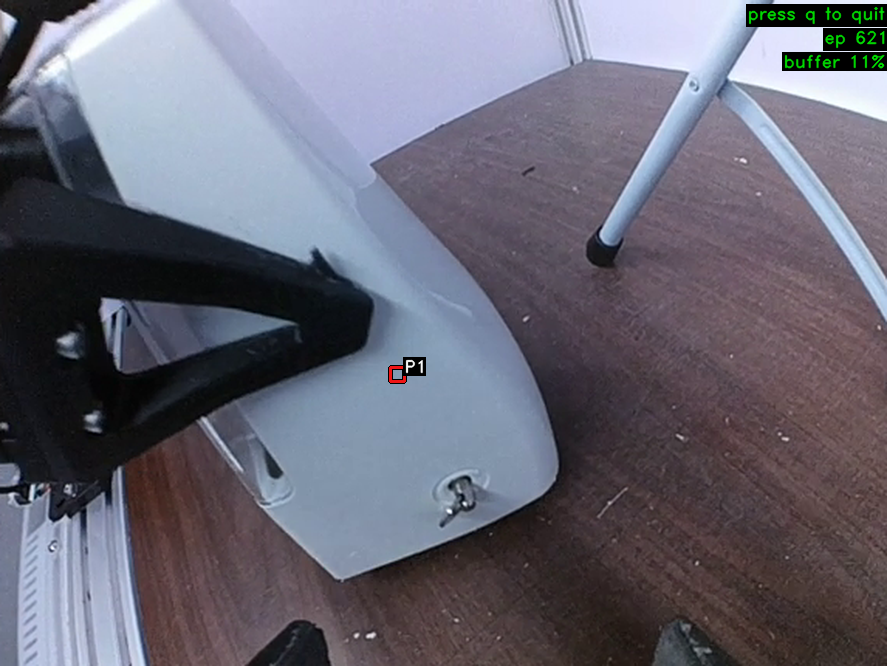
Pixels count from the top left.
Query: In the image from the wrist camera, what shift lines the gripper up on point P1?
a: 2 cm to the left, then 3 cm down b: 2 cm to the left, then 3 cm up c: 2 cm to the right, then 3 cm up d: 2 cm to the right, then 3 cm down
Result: b
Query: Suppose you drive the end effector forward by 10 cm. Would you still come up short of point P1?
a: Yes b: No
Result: b
